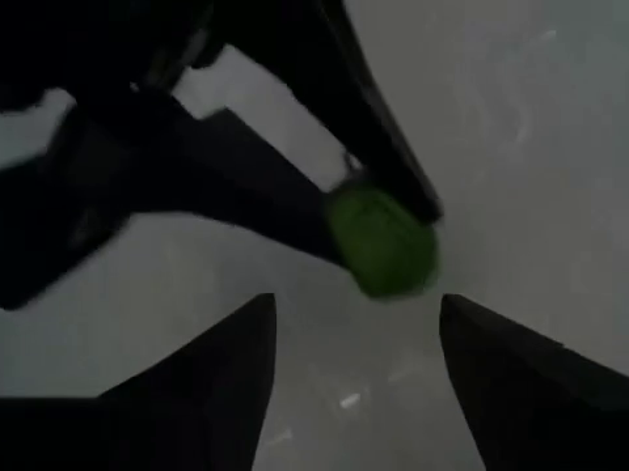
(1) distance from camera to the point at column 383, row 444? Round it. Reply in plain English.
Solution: The point at column 383, row 444 has a depth from the camera of 6 in.
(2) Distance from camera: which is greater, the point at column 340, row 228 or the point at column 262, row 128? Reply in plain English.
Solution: Of the two, the point at column 340, row 228 and the point at column 262, row 128, the farther is the point at column 262, row 128.
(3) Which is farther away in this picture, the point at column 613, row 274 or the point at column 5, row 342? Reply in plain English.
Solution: Between the point at column 613, row 274 and the point at column 5, row 342, the more distant from the lens is the point at column 5, row 342.
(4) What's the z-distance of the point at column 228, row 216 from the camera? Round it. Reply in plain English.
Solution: The picture puts the point at column 228, row 216 at a depth of 5 in.
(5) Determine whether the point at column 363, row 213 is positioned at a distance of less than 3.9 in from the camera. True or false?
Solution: false
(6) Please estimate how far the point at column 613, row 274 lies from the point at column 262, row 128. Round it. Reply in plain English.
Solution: From the point at column 613, row 274 to the point at column 262, row 128 it is 7 in.
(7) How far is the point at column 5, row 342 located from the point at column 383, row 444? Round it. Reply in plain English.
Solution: The actual distance between the point at column 5, row 342 and the point at column 383, row 444 is close to 8 in.
